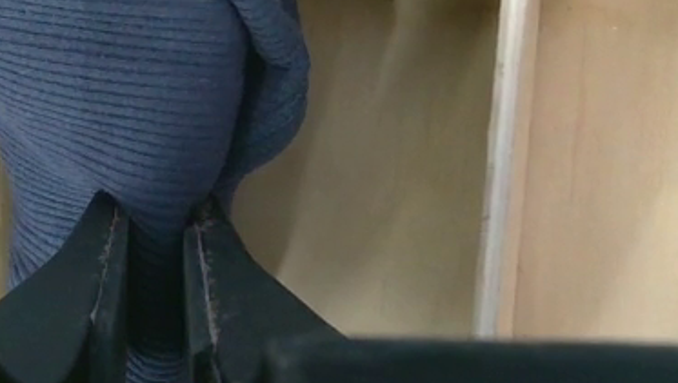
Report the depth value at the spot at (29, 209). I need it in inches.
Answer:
5.3 inches
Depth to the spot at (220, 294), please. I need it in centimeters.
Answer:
9.4 centimeters
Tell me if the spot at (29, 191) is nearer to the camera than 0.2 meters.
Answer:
Yes
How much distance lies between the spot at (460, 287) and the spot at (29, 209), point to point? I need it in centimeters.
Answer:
8.8 centimeters
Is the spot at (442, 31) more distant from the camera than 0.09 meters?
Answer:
Yes
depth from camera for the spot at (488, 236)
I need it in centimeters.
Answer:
12.2 centimeters
